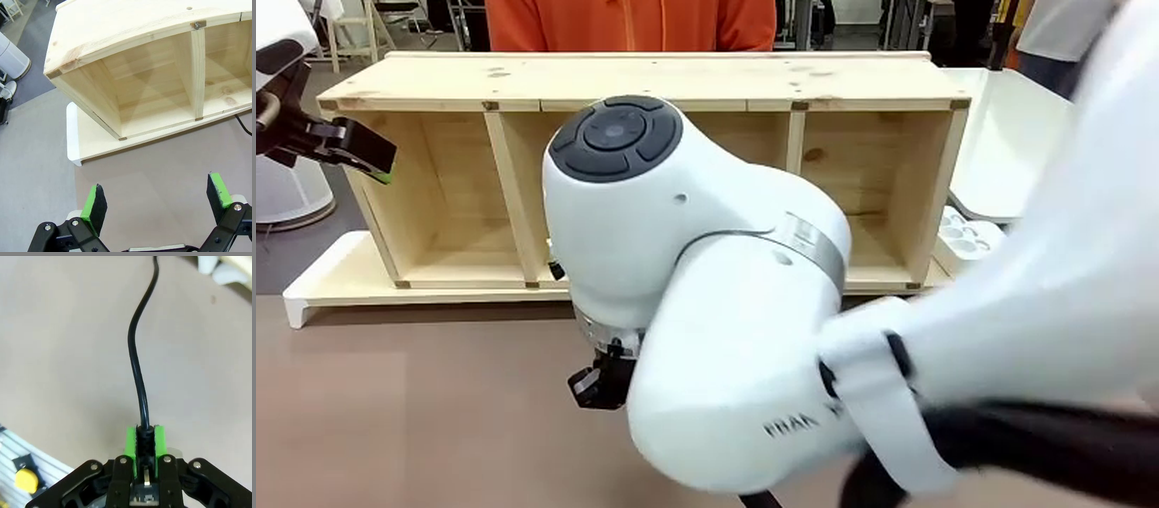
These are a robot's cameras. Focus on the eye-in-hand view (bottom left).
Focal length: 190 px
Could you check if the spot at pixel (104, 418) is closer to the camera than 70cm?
Yes.

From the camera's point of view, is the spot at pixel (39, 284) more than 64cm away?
No.

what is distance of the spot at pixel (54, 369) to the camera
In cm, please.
Depth: 27.5cm.

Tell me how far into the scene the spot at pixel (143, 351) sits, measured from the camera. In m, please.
About 0.279m.

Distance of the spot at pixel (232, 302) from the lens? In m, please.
0.284m or so.

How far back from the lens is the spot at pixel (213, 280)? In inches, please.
Close to 11.2in.

